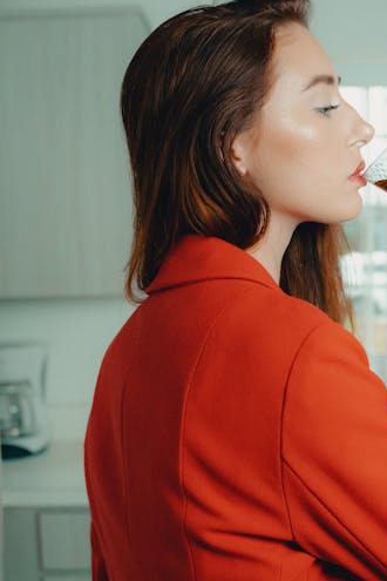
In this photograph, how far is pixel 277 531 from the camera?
0.72 metres

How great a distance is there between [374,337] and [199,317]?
218cm

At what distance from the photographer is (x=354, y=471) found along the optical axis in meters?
0.68

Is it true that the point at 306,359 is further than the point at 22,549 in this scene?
No

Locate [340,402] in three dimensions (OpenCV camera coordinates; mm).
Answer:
(118, 89, 692)

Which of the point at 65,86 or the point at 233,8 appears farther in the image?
the point at 65,86

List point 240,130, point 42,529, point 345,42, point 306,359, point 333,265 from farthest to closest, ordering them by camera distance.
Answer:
point 345,42 > point 42,529 > point 333,265 > point 240,130 > point 306,359

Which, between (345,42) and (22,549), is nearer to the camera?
(22,549)

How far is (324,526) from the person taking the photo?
2.33 ft

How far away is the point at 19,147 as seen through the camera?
2506 millimetres

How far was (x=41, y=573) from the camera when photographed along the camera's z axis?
2.23m

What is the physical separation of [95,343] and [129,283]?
1.85m

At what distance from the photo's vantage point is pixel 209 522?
73 centimetres

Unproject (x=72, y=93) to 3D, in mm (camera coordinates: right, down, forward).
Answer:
(-323, -529, 2488)

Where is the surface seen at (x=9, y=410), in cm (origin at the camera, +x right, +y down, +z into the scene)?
(-53, 35, 259)

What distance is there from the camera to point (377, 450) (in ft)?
2.27

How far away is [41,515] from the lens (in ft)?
7.27

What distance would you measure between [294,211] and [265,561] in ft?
1.15

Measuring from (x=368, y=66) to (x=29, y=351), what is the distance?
4.44 feet

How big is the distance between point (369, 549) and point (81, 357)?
2.18 meters

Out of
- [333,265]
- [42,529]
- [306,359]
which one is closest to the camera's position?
[306,359]

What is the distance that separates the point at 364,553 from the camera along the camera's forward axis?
71 cm
